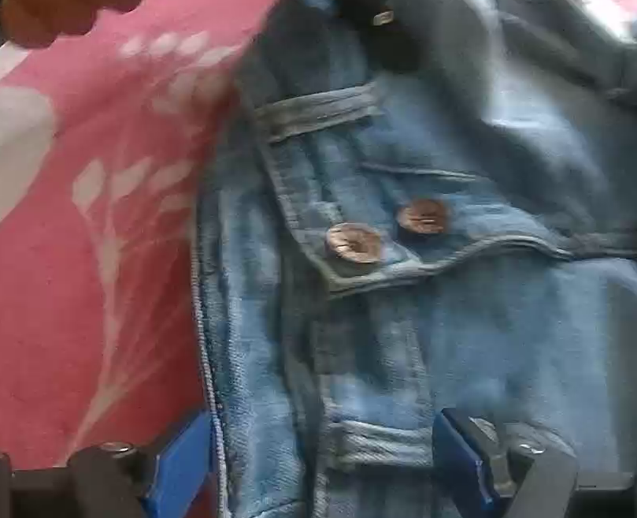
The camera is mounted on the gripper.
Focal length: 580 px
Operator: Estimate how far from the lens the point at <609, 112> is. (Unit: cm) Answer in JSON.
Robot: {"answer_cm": 27.1}
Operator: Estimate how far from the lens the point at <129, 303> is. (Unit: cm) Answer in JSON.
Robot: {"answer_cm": 20.7}
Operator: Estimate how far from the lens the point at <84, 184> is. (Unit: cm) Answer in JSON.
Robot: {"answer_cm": 23.0}
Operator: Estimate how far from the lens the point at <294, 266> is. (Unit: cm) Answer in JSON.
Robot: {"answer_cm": 18.5}
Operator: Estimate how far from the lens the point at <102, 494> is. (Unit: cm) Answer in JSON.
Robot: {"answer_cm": 7.6}
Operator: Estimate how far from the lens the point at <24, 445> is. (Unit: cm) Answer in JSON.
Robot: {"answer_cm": 17.2}
